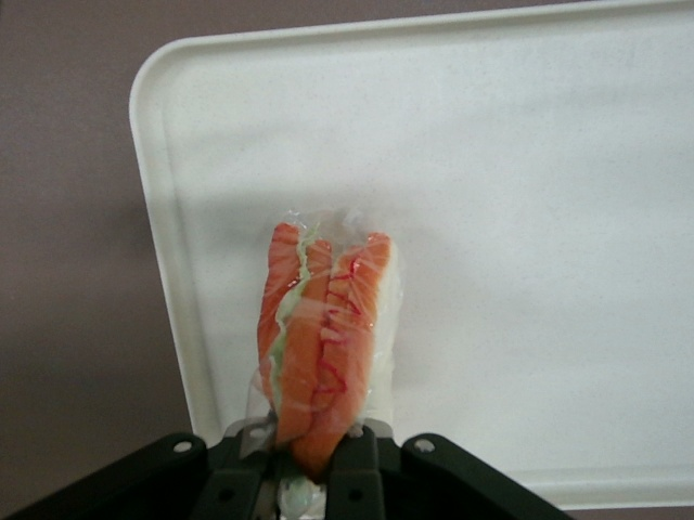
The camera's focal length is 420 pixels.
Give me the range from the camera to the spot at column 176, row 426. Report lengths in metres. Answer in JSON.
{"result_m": 0.254}
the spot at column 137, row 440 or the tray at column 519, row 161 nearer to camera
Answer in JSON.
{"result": "tray at column 519, row 161"}
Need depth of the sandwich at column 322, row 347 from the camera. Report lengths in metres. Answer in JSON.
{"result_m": 0.130}
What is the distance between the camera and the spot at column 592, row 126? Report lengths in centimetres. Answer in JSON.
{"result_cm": 20.0}
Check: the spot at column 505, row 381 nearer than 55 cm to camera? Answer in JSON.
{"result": true}
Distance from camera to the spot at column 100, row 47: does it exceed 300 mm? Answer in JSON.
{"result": false}
